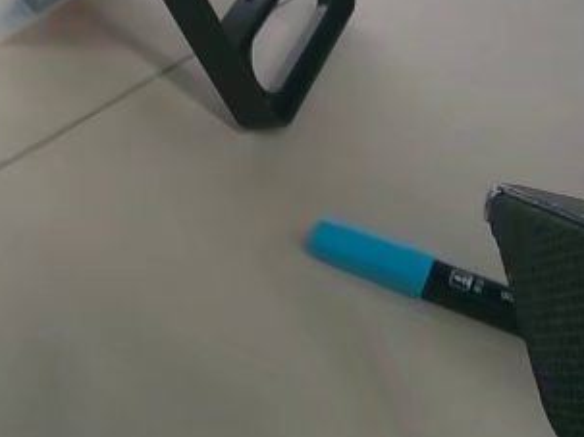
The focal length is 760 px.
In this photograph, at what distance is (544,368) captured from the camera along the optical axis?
9.5cm

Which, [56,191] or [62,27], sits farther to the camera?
[62,27]

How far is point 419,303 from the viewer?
0.21 metres

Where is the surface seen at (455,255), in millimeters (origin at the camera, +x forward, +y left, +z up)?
(219, -44, -10)

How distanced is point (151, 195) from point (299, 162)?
0.05 m

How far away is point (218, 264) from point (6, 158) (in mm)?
81

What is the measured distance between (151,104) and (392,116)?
80 millimetres

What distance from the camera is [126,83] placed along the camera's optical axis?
0.857 feet

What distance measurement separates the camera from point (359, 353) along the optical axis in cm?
19.7

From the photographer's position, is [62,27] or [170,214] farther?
[62,27]

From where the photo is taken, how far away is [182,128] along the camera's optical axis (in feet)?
0.82

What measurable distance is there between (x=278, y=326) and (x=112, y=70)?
4.72 inches

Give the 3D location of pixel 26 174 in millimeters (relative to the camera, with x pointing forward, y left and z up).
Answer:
(232, 84, 14)

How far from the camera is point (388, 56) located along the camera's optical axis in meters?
0.27

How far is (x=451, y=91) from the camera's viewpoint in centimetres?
26.3

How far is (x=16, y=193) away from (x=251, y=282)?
0.08m

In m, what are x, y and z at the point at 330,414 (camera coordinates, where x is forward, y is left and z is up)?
(0.186, -0.009, -0.046)

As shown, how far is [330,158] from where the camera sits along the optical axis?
242mm

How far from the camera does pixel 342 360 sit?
0.20 meters
